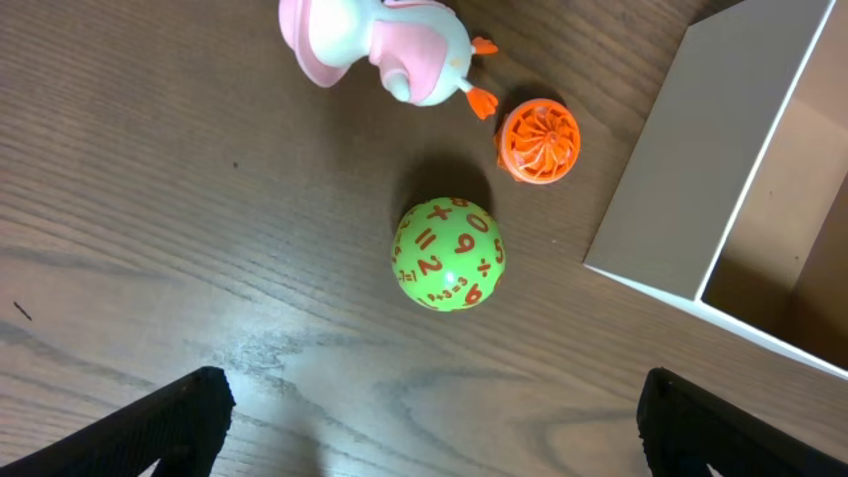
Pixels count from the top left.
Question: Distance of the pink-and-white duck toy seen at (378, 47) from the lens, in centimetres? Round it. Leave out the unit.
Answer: 22

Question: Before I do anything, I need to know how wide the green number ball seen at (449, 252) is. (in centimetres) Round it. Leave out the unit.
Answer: 6

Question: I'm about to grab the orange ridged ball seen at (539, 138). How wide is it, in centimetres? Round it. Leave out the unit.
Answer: 5

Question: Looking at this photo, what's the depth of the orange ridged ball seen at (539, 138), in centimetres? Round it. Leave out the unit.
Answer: 26

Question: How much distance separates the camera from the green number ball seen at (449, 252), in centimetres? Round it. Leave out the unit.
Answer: 22

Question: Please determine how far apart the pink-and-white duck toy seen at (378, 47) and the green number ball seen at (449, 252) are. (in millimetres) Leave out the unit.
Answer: 113

